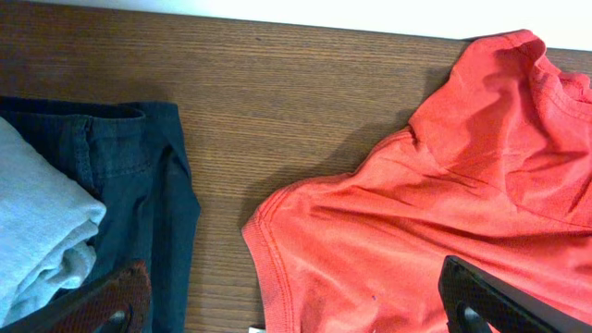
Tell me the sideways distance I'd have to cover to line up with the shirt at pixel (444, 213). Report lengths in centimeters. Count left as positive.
-11.9
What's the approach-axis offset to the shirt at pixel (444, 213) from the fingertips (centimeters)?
13.0
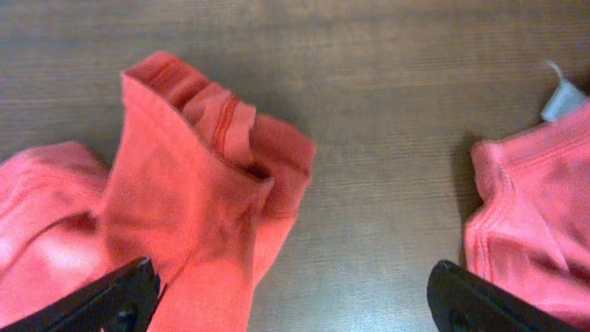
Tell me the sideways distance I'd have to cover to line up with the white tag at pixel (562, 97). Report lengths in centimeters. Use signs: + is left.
-17.4
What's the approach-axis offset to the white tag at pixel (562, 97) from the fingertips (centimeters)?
12.2
